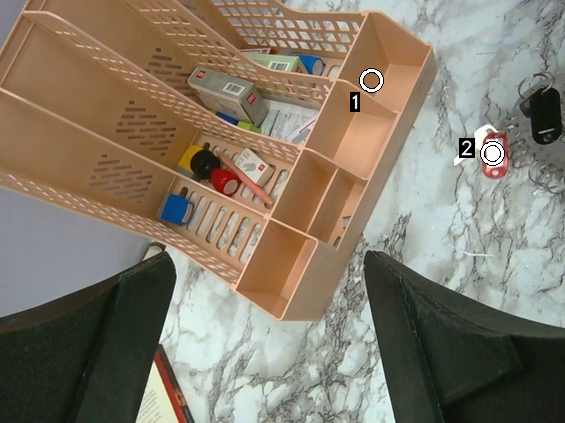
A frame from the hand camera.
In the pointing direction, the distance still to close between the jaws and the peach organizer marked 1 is 30.5 centimetres.
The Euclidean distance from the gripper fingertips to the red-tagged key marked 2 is 29.9 centimetres.
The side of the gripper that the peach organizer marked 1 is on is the right.
